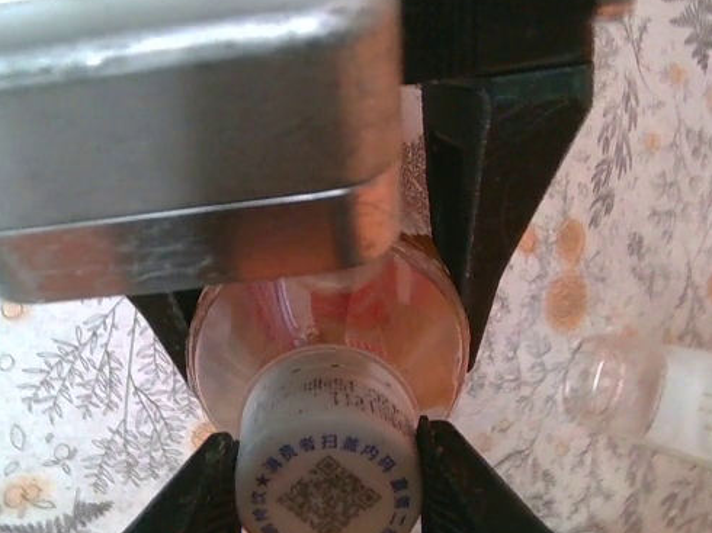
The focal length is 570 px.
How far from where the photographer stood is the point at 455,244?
12.9cm

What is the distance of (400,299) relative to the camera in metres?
0.124

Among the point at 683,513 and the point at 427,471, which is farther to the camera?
the point at 683,513

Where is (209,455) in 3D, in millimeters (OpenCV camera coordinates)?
(-22, 29, 85)

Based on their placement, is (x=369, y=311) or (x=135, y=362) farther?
(x=135, y=362)

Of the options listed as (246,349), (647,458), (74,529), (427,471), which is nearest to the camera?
(427,471)

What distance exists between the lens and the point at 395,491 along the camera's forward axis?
9.1 centimetres

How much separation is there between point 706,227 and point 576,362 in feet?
0.552

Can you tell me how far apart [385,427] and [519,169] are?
2.16 inches

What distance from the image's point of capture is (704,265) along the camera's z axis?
1.476 feet

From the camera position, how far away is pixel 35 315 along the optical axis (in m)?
0.223

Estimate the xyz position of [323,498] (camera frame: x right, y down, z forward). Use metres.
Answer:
(-0.005, 0.034, 0.084)

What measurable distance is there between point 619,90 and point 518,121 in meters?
0.340

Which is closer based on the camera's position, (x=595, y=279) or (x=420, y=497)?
(x=420, y=497)

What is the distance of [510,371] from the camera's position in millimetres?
355

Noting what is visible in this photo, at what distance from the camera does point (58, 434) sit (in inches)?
9.04

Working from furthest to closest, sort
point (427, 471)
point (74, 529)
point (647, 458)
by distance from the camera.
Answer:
point (647, 458), point (74, 529), point (427, 471)

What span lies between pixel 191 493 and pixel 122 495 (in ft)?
0.659

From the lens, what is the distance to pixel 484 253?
12.3cm

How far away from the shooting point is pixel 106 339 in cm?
23.8

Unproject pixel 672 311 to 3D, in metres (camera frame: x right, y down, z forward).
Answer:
(0.232, 0.033, 0.432)

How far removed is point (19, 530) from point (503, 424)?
0.867 feet

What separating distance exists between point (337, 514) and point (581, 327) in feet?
1.104
